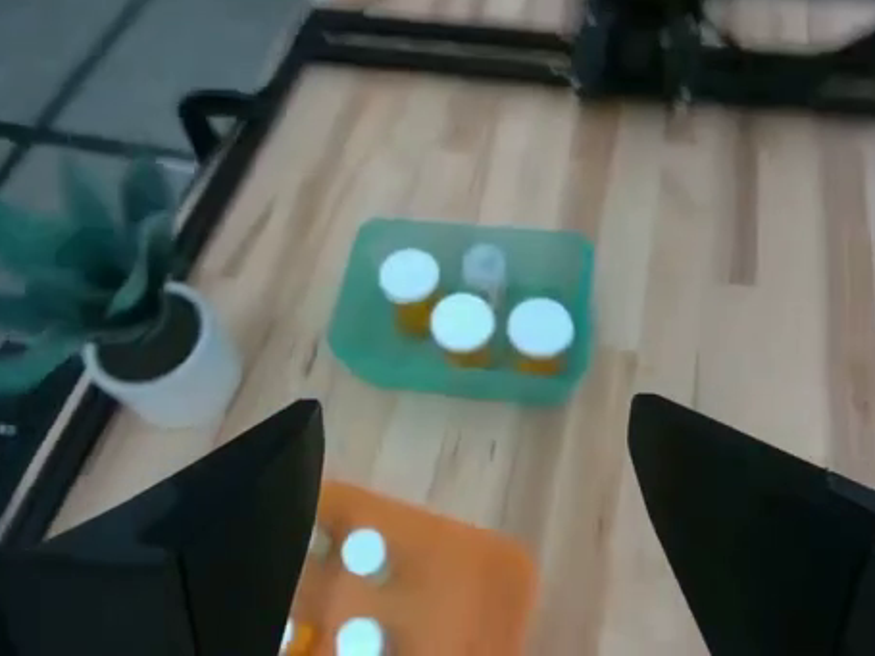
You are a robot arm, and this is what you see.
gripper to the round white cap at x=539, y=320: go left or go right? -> right
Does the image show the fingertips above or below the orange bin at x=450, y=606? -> above
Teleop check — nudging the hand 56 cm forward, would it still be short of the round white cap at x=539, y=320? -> no
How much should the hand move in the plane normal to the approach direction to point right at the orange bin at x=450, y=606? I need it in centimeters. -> 1.3 cm right, then 27.0 cm down
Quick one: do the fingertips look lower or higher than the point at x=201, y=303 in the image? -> lower
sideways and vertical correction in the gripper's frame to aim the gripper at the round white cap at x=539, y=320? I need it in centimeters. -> 7.6 cm right, then 9.8 cm down
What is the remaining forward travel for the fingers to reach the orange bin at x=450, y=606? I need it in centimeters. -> about 22.8 cm
